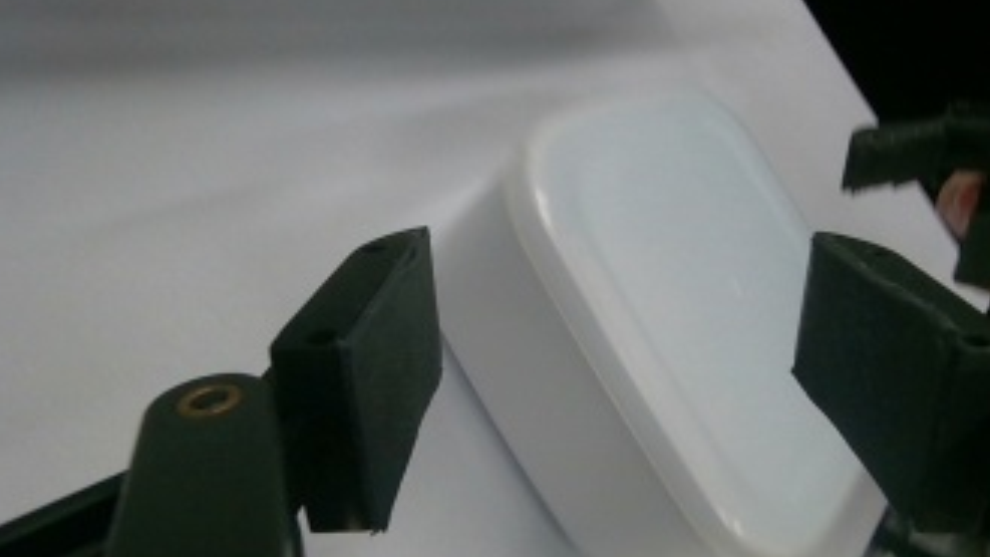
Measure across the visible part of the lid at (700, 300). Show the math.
Real span ≈ 12.2 cm
Edges: (587, 110), (833, 521)
Apparent span = sqrt((833 - 587)^2 + (521 - 110)^2) = 479 px
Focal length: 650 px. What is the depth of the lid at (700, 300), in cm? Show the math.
Distance = focal length * real span / apparent span = 650 * 12.2 / 479 = 16.6 cm
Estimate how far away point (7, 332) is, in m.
0.125
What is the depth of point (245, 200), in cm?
16.7
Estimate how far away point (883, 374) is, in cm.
8.7
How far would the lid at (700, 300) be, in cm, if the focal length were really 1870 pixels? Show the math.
Distance = focal length * real span / apparent span = 1870 * 12.2 / 479 = 47.6 cm
